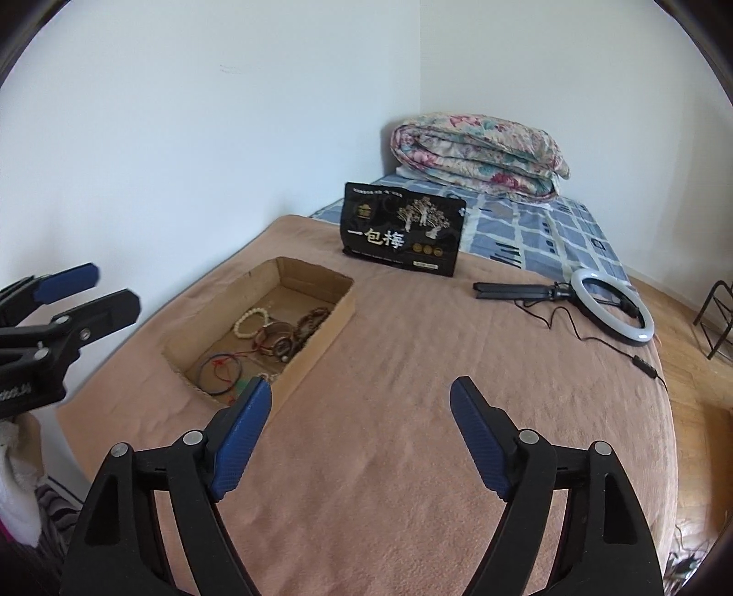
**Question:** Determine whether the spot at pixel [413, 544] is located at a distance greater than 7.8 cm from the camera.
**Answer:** yep

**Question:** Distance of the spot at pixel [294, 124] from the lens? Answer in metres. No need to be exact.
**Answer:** About 0.63 m.

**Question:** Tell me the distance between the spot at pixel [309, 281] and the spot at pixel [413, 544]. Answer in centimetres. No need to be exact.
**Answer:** roughly 40 cm

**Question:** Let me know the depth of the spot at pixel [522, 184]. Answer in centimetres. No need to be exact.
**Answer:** 91 cm, roughly.

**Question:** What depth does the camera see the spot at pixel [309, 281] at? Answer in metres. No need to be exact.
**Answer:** I'd say 0.46 m.

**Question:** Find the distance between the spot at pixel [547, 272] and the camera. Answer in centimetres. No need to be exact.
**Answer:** About 56 cm.

